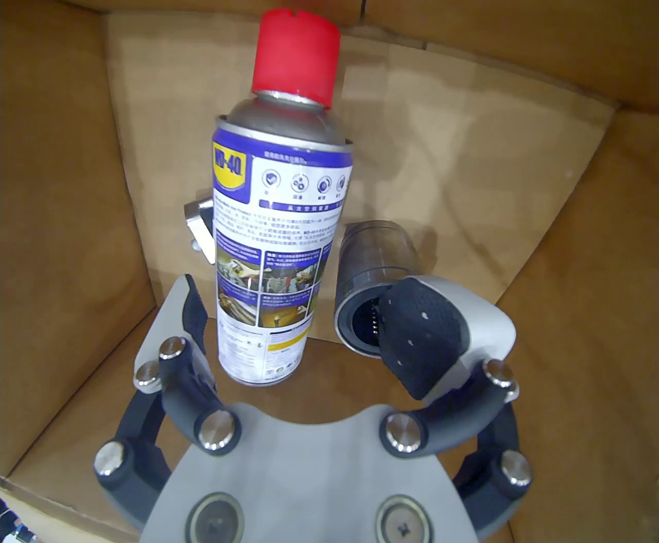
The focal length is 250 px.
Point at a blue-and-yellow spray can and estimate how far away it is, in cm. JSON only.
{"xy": [278, 247], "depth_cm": 10.7}
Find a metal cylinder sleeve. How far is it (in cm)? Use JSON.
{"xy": [368, 273], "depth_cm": 11.7}
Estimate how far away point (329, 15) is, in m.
0.10
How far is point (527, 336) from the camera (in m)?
0.15
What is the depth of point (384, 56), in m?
0.12
